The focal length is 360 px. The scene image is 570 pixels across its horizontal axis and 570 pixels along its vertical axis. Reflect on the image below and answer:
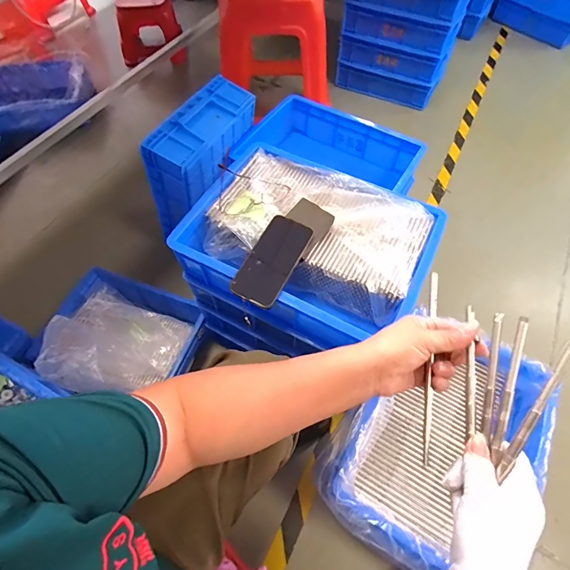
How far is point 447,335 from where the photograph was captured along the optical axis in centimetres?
36.3

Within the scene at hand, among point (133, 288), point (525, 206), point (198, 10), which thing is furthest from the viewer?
point (198, 10)

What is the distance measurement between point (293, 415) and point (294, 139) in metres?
0.933

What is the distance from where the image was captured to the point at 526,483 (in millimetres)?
317

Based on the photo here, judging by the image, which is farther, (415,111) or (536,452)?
(415,111)

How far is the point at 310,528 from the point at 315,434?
0.182 meters

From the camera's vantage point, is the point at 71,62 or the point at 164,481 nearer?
the point at 164,481

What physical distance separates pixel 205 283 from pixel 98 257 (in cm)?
64.1

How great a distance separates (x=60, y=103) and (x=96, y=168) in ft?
0.772

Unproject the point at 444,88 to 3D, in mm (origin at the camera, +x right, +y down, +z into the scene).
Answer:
(699, -861, 1566)

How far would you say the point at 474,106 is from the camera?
56.74 inches

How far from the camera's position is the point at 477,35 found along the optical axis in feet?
5.658

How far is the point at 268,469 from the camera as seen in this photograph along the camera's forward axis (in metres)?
0.457

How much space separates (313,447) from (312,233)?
509 millimetres

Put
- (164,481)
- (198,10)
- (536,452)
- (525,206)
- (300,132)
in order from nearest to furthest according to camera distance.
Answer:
(164,481) → (536,452) → (300,132) → (525,206) → (198,10)

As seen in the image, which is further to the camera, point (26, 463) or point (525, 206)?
point (525, 206)

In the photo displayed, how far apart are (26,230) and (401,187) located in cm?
108.9

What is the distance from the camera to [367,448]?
2.154 feet

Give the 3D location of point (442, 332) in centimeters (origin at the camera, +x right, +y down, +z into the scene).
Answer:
(16.2, 4.9, 36.7)

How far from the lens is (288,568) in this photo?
69.8 centimetres

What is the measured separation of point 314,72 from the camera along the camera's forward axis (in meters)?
1.096

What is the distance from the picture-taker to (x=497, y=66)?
1672mm

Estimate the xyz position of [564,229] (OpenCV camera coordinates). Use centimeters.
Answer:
(89.2, -17.6, 114.2)
